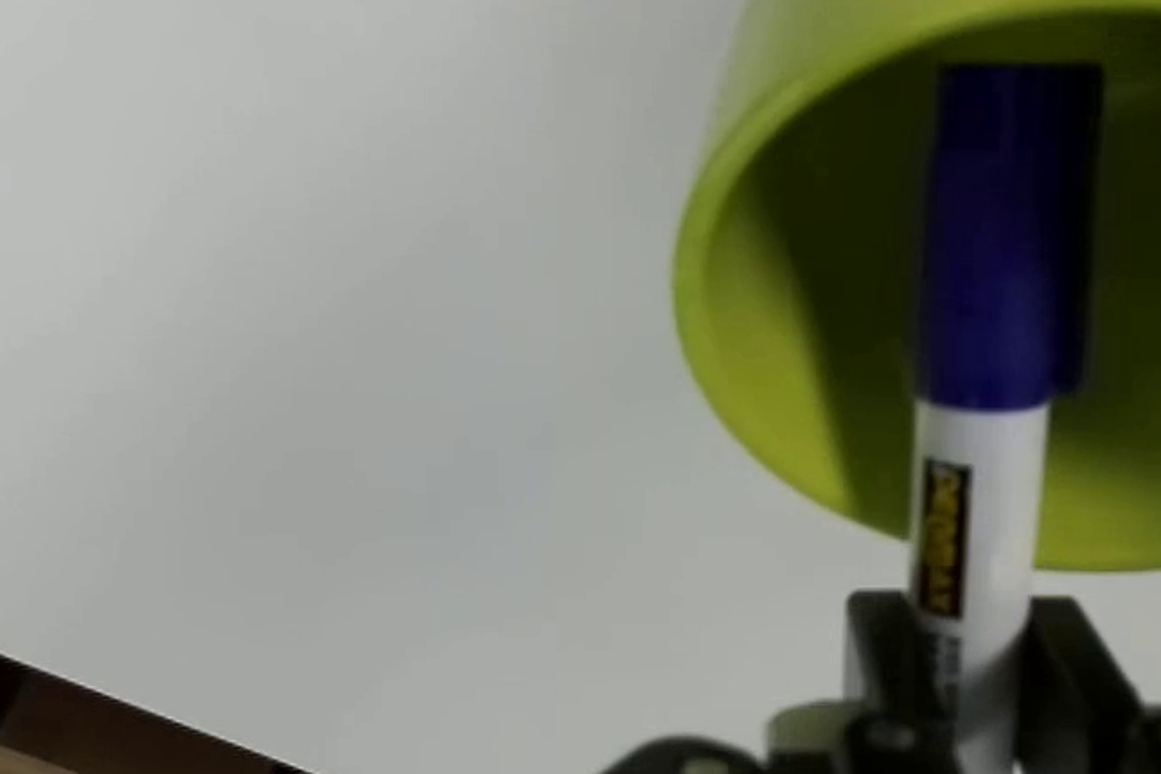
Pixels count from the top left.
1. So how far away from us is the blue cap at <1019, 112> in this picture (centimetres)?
13.9 cm
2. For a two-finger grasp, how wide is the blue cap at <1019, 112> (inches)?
0.7 in
